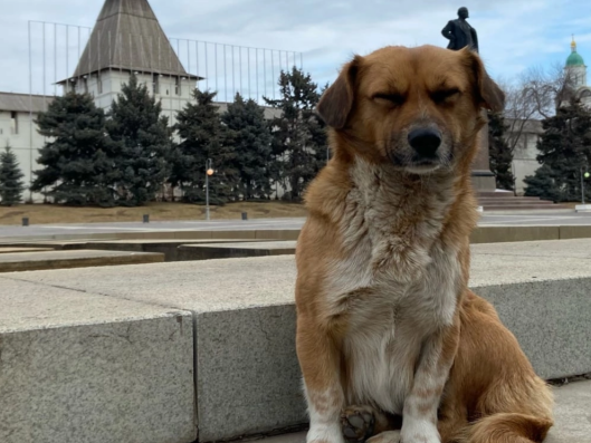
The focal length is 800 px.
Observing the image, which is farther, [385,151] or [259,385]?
[259,385]

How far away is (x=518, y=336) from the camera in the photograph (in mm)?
3571

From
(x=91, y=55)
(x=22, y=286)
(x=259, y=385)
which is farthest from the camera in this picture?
(x=91, y=55)

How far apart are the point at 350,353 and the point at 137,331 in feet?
2.33

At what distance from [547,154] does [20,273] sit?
217ft

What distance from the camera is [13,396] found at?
8.23ft

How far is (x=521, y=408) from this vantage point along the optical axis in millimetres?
2744

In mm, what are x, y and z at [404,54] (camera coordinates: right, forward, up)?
(360, 2587, 551)

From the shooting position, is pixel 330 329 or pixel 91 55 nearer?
pixel 330 329

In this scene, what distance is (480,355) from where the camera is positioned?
281cm

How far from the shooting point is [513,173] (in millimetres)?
72222

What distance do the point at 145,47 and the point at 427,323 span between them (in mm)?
76524

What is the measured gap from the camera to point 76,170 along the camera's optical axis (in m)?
52.6

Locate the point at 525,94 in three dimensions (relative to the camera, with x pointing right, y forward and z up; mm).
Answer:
(22588, 77116, 12500)

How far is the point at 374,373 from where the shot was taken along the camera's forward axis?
264 centimetres

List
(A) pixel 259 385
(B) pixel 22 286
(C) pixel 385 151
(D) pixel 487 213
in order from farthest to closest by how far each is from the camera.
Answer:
(D) pixel 487 213
(B) pixel 22 286
(A) pixel 259 385
(C) pixel 385 151

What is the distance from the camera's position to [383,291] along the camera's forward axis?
2.47 meters

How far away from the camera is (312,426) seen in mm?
2606

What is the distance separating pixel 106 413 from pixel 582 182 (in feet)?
202

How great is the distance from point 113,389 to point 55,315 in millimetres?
343

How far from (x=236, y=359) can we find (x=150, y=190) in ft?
176

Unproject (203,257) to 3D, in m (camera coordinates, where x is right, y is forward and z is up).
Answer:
(-0.86, 7.58, -0.33)

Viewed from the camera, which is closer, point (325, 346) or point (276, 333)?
point (325, 346)
